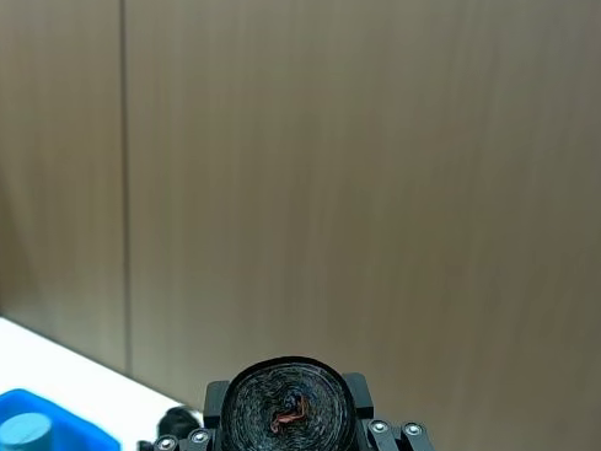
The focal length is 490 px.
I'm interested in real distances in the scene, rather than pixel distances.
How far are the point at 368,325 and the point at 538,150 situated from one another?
226 mm

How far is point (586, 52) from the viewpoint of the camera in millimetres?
371

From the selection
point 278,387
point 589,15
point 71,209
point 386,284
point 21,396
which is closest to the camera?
point 278,387

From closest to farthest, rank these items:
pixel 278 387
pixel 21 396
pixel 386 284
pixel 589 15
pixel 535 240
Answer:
pixel 278 387 < pixel 589 15 < pixel 535 240 < pixel 386 284 < pixel 21 396

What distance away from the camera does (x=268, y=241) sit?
0.540 metres

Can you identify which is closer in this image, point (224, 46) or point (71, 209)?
point (224, 46)

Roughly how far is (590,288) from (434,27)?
0.820ft

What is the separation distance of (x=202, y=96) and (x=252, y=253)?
18.8 centimetres

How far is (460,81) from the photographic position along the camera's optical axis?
16.47 inches

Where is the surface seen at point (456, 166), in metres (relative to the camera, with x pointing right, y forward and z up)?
(0.136, 0.431, 0.051)

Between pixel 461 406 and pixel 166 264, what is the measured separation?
0.384m

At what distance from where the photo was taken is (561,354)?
0.415 metres

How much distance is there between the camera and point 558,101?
0.386m

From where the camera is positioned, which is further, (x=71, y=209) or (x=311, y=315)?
(x=71, y=209)

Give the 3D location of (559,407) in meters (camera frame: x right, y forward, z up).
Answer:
(0.225, 0.423, -0.158)

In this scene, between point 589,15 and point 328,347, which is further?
point 328,347

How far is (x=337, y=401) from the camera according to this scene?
13.7 cm

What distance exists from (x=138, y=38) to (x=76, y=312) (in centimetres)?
41.9

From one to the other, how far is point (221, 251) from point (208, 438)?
444 mm

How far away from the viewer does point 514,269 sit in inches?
16.61

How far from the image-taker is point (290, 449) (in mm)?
128

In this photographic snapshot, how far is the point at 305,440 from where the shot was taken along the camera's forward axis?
129 mm

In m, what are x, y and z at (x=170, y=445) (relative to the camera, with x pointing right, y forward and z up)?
(-0.037, 0.134, -0.063)
